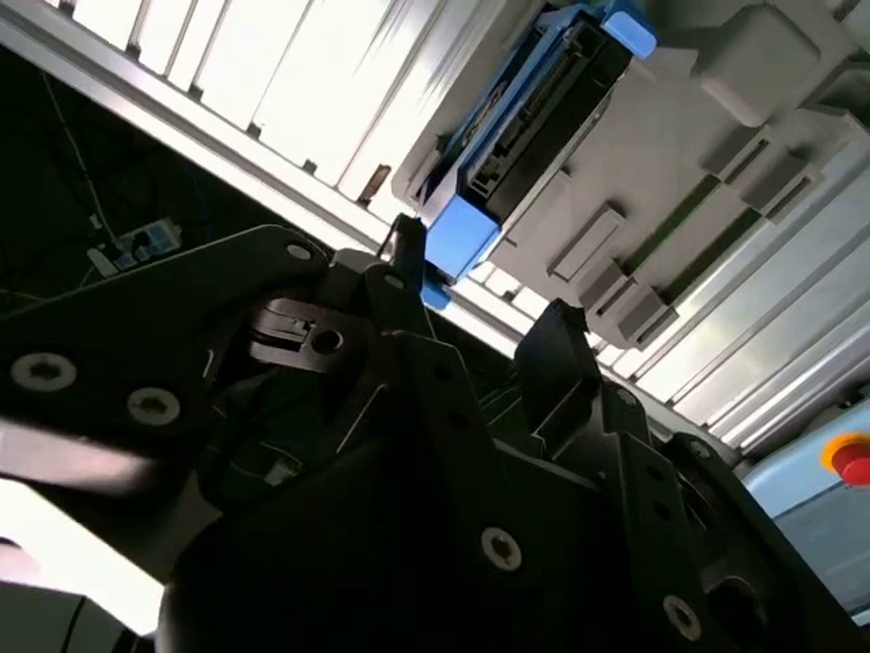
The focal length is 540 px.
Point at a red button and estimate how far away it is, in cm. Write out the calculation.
Pixel: (850, 461)
Endpoints: (850, 445), (850, 483)
Apparent span = 483 - 445 = 38 px
True span ≈ 2.6 cm
Depth = focal length · true span / apparent span = 540 · 2.6 / 38 = 36.9 cm
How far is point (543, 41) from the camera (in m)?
0.21
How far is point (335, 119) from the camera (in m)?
0.33
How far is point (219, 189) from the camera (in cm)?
120.4
